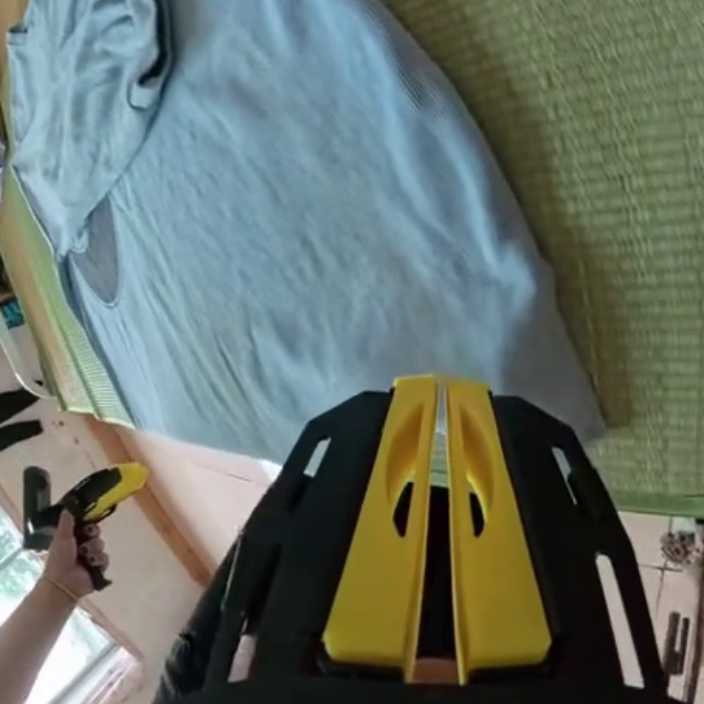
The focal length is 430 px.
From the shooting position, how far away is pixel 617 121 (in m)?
0.153

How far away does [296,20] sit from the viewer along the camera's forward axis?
22.7 centimetres

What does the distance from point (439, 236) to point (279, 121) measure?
5.34 inches

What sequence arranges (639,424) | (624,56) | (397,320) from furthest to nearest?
1. (397,320)
2. (639,424)
3. (624,56)

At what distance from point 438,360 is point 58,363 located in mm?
1112

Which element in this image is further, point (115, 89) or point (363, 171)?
point (115, 89)

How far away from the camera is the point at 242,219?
32.6 centimetres

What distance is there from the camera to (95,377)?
0.777m

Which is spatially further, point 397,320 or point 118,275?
point 118,275

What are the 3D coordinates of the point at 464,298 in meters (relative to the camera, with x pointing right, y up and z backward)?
(0.061, 0.030, -0.232)

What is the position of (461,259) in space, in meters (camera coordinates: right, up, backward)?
(0.057, 0.050, -0.225)

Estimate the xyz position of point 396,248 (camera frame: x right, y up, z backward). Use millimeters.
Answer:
(24, 60, -249)

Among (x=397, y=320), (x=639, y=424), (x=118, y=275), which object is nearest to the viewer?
(x=639, y=424)

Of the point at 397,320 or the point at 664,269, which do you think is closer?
the point at 664,269

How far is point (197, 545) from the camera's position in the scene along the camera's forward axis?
3.338 m

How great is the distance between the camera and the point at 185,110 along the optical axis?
1.053 feet

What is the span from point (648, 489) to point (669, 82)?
0.690ft

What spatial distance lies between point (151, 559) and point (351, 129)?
4.043 m

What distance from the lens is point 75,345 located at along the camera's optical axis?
805mm

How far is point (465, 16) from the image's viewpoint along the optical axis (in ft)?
0.573

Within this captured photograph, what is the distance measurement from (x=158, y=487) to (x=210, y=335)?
339.8 centimetres

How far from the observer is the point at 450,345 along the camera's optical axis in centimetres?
24.9

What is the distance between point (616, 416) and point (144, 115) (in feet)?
1.422
